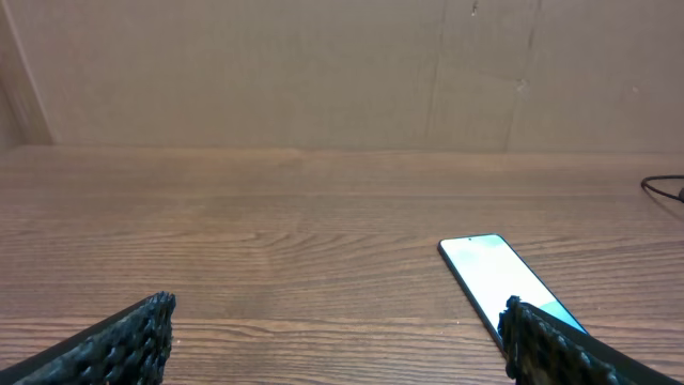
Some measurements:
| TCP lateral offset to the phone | 0.147 m to the right |
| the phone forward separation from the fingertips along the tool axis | 0.194 m |
